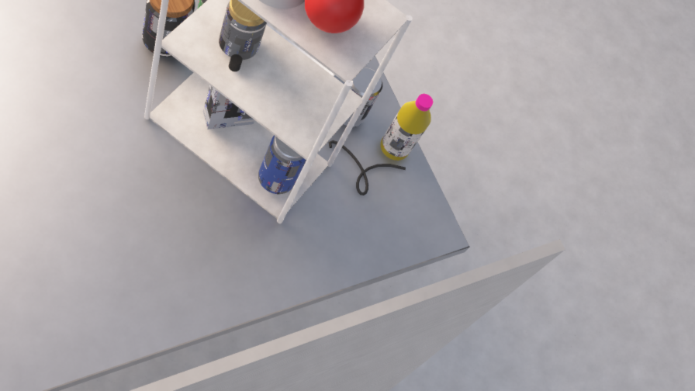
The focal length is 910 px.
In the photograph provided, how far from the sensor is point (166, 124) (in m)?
1.695

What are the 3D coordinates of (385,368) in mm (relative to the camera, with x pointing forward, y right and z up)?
(1925, 80, -367)

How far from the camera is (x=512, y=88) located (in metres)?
2.900

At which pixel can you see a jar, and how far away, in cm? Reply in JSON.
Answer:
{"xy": [280, 167], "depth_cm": 160.1}

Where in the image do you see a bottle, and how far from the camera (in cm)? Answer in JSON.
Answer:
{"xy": [407, 128], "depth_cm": 170.2}

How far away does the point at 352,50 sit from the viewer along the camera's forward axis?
4.252 feet

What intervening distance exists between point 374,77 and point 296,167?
227 millimetres

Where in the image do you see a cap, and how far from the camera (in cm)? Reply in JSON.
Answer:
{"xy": [235, 63], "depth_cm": 148.7}

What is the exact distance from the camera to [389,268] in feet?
5.565

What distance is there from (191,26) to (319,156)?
1.223 ft

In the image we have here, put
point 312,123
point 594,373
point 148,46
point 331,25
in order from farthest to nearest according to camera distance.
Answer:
1. point 594,373
2. point 148,46
3. point 312,123
4. point 331,25

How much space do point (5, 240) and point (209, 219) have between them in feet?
1.135

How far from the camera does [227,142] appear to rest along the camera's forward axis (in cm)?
171.4

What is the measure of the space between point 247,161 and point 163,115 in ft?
0.584

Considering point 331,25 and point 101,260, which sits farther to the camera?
point 101,260

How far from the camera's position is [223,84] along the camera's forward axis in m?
1.490

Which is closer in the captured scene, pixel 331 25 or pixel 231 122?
pixel 331 25

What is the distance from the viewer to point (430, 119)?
170.8 centimetres

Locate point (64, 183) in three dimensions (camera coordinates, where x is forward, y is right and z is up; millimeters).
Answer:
(1596, -496, 21)

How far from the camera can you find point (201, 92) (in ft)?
5.726
